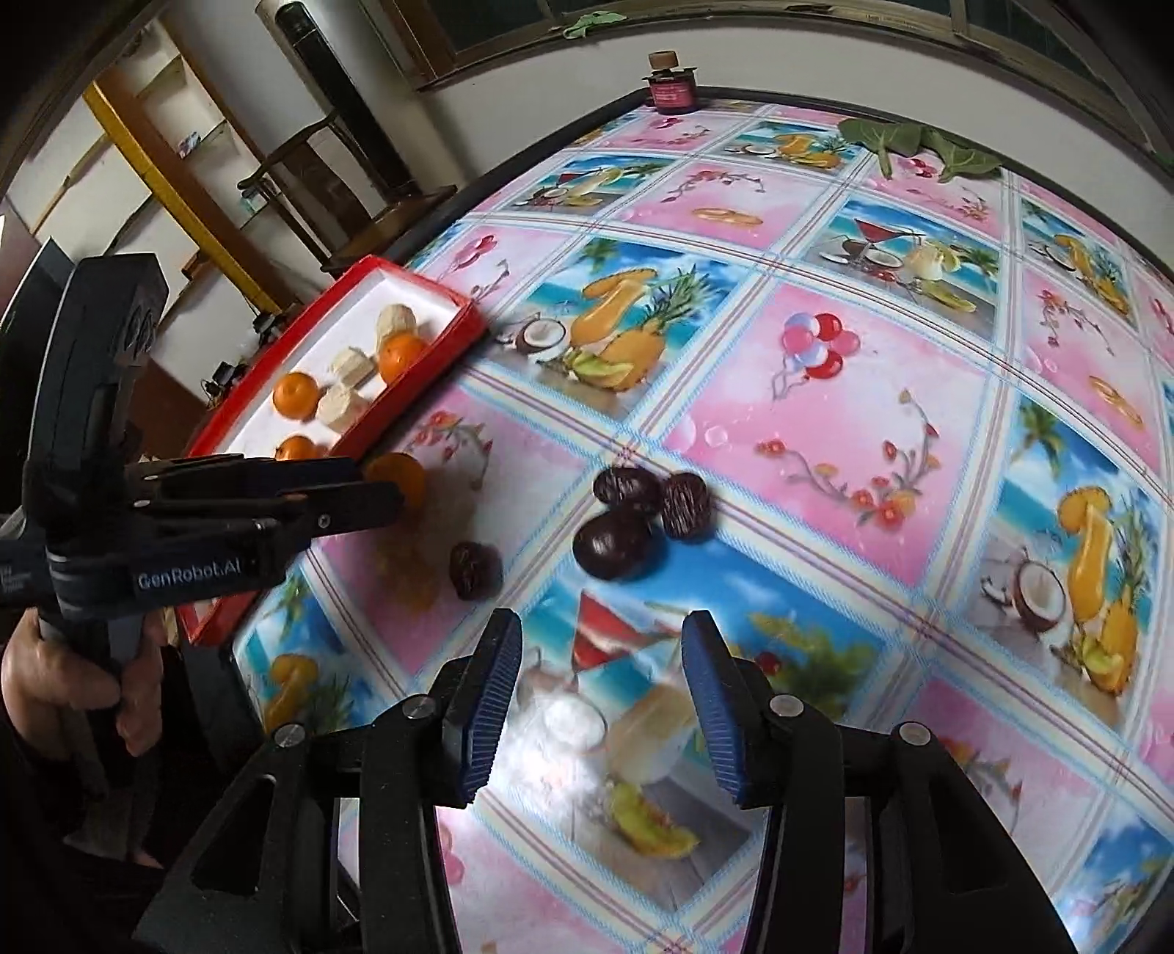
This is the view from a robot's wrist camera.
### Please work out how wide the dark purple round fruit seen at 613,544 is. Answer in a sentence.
My estimate is 1.2 inches.

